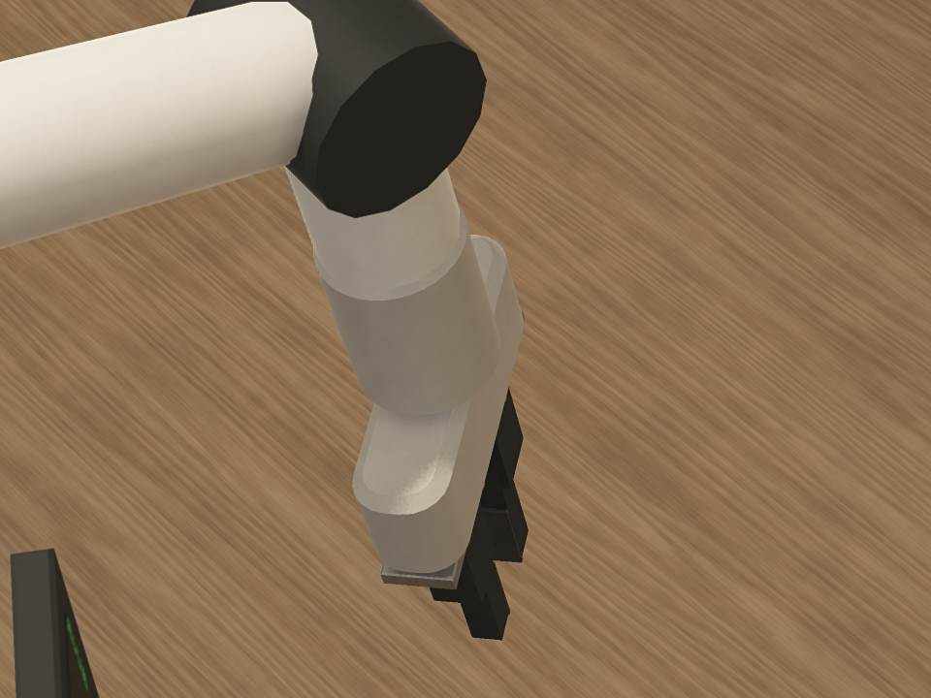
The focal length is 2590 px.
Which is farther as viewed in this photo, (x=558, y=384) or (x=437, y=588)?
(x=558, y=384)

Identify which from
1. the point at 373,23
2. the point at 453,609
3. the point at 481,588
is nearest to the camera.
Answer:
the point at 373,23

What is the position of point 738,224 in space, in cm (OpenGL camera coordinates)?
(24.5, 11.2, -231.8)

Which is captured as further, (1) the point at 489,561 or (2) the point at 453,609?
(2) the point at 453,609

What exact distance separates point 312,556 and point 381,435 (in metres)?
1.344

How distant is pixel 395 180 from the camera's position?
697 millimetres

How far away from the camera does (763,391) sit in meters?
2.205

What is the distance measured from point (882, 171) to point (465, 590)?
1.572 metres

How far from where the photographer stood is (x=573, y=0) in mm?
2498

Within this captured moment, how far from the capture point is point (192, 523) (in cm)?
214.5

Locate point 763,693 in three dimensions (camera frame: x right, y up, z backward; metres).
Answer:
(0.234, -0.270, -2.027)

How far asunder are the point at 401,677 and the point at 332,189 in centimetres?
140.0

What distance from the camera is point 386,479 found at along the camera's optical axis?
0.778 meters

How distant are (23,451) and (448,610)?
39.8cm

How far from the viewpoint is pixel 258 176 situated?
93.53 inches

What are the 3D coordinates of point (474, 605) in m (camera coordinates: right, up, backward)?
(0.003, -0.086, -0.872)

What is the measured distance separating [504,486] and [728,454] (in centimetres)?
130.9

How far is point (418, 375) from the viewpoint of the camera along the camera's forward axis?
2.528 ft

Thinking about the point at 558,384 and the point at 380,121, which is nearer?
the point at 380,121

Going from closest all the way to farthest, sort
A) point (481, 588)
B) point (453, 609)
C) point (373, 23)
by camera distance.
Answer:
1. point (373, 23)
2. point (481, 588)
3. point (453, 609)

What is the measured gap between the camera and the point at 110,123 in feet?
2.051

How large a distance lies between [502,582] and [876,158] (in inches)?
22.21

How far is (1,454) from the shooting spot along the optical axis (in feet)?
7.206
